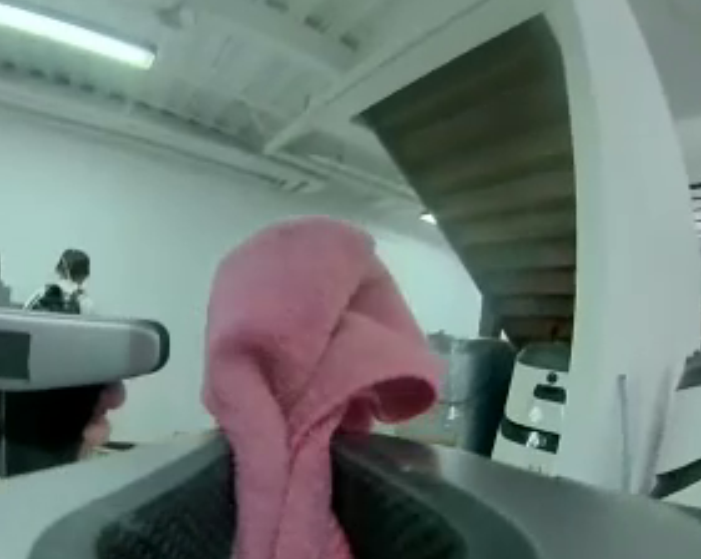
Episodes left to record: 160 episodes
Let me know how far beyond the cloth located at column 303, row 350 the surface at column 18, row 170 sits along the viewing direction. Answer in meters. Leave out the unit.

2.04

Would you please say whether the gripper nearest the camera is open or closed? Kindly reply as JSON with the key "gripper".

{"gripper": "closed"}

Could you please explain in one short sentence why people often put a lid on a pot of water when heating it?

A lid keeps the heat in, so the water boils faster.

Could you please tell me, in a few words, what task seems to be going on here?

Picking up or handling a pink cloth

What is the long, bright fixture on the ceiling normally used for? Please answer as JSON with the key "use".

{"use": "lighting the room"}

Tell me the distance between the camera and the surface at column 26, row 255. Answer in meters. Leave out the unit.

2.22

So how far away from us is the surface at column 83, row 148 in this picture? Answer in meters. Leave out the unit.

2.44

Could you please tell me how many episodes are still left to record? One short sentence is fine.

There are 160 episodes left to record.

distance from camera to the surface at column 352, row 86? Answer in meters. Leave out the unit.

1.97

